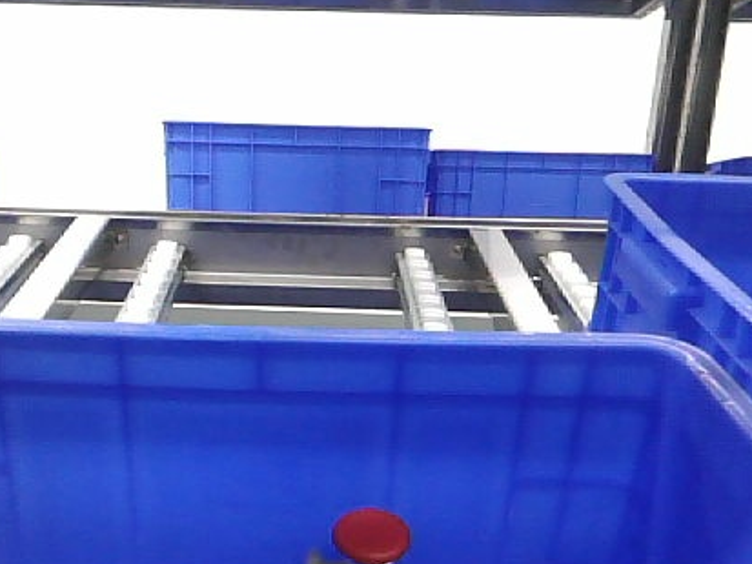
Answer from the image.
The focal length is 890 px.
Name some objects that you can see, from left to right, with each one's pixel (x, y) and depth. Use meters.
1. blue plastic bin: [210, 166]; 1.426 m
2. blue plastic bin: [461, 182]; 1.729 m

